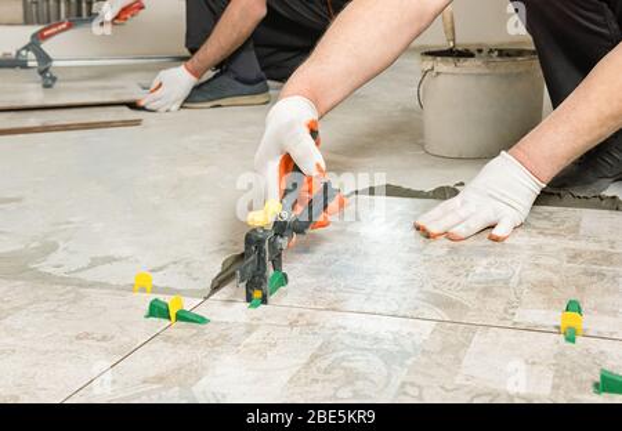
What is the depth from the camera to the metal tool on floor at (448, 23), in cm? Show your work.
Edge pixels: (448, 5), (453, 48)
Physical span parallel to the image plane ≈ 12.3 cm
Apparent span = √((453 − 448)² + (48 − 5)²) = 43 px
Focal length ≈ 780 px
Depth = focal length × physical span ÷ apparent span = 780 × 12.3 ÷ 43 = 223.1 cm
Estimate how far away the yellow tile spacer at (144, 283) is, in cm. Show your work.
Edge pixels: (143, 271), (143, 292)
Physical span parallel to the image plane ≈ 3.3 cm
Apparent span = 292 − 271 = 21 px
Depth = focal length × physical span ÷ apparent span = 780 × 3.3 ÷ 21 = 122.6 cm
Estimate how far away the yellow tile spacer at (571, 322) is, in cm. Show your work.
Edge pixels: (576, 312), (576, 335)
Physical span parallel to the image plane ≈ 3.1 cm
Apparent span = 335 − 312 = 23 px
Depth = focal length × physical span ÷ apparent span = 780 × 3.1 ÷ 23 = 105.1 cm
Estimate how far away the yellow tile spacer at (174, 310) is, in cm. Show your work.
Edge pixels: (174, 295), (175, 322)
Physical span parallel to the image plane ≈ 3.8 cm
Apparent span = √((175 − 174)² + (322 − 295)²) = 27 px
Depth = focal length × physical span ÷ apparent span = 780 × 3.8 ÷ 27 = 109.8 cm
